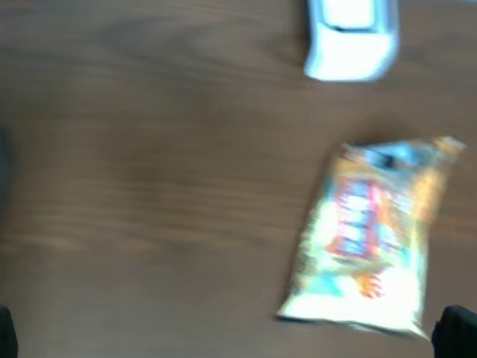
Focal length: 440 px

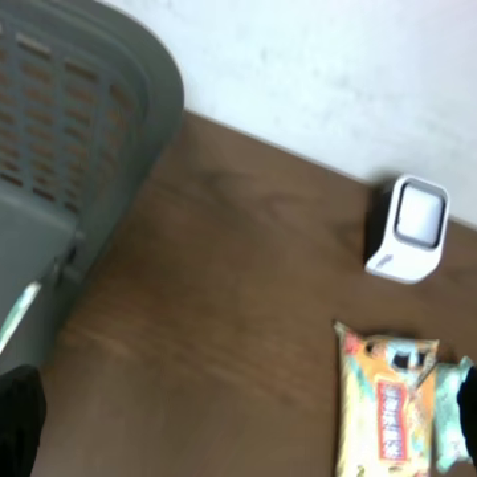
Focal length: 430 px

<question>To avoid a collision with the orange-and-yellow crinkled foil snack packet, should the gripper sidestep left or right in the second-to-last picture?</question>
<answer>left</answer>
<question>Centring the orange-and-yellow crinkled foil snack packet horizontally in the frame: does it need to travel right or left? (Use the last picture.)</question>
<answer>left</answer>
